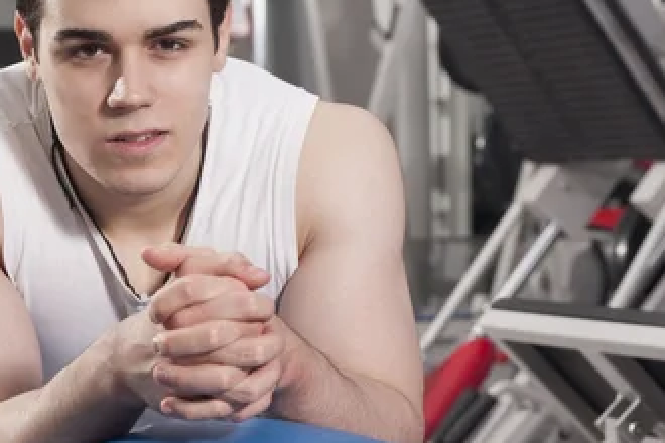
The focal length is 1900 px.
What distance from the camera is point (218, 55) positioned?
1.66 m

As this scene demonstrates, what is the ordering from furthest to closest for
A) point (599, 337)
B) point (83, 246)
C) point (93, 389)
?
point (599, 337) → point (83, 246) → point (93, 389)

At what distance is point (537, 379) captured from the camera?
9.15 ft

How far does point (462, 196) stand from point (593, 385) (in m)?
3.30

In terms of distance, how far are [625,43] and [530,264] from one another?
0.55 m

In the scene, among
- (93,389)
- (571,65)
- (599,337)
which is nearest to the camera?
(93,389)

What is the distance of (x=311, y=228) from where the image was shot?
172 centimetres

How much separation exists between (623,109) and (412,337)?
1848 millimetres

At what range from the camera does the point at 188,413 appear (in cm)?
138

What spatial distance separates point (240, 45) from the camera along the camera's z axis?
6.69m

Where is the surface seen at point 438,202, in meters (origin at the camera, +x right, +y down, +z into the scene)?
(0.34, -0.06, 6.12)

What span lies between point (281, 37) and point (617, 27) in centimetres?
325

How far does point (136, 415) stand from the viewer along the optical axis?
146cm

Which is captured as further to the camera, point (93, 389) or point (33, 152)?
point (33, 152)

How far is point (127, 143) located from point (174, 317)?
0.81 ft

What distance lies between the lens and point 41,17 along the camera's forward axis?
1.57 m

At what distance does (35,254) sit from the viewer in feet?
5.45

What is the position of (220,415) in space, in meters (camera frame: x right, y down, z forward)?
(-0.08, 0.14, 1.40)

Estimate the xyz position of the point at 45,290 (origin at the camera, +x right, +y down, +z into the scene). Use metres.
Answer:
(-0.25, 0.06, 1.67)

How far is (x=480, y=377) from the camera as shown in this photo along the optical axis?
3.65 metres

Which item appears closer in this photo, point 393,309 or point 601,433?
point 393,309

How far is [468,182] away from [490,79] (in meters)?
2.29
